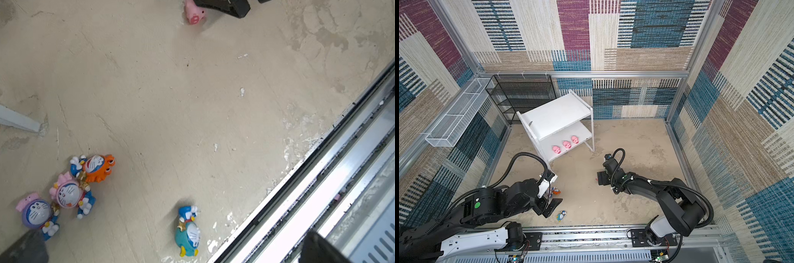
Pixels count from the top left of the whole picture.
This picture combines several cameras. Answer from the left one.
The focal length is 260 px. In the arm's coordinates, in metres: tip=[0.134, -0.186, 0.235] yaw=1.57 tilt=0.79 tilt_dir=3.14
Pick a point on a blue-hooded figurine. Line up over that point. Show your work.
Blue-hooded figurine: pixel (188, 232)
Where the gripper would land: (172, 210)
Error right in the picture: about 0.016 m
Error up in the picture: about -0.020 m
Picture right, in the arm's axes = (cos(yaw), sin(yaw)) = (cos(1.57), sin(1.57)) = (0.001, 1.000)
Picture up, in the arm's axes = (-sin(yaw), cos(yaw)) = (-1.000, 0.001)
Move = error right * picture right + error up * picture up = 0.016 * (0.001, 1.000) + (-0.020) * (-1.000, 0.001) = (0.020, 0.016) m
New position = tip + move = (0.134, -0.186) + (0.020, 0.016) = (0.154, -0.170) m
Length of the move = sqrt(0.020^2 + 0.016^2) = 0.026 m
Lined up to begin with (within 0.02 m)? 0.026 >= 0.02, so no
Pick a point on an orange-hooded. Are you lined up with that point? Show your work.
Orange-hooded: pixel (97, 167)
Where the gripper would land: (172, 210)
Error right in the picture: about -0.086 m
Error up in the picture: about 0.046 m
Picture right, in the arm's axes = (cos(yaw), sin(yaw)) = (cos(1.57), sin(1.57)) = (0.001, 1.000)
Picture up, in the arm's axes = (-sin(yaw), cos(yaw)) = (-1.000, 0.001)
Move = error right * picture right + error up * picture up = -0.086 * (0.001, 1.000) + 0.046 * (-1.000, 0.001) = (-0.046, -0.086) m
New position = tip + move = (0.134, -0.186) + (-0.046, -0.086) = (0.088, -0.272) m
Length of the move = sqrt((-0.046)^2 + (-0.086)^2) = 0.098 m
Lined up (within 0.02 m)? 0.098 >= 0.02, so no
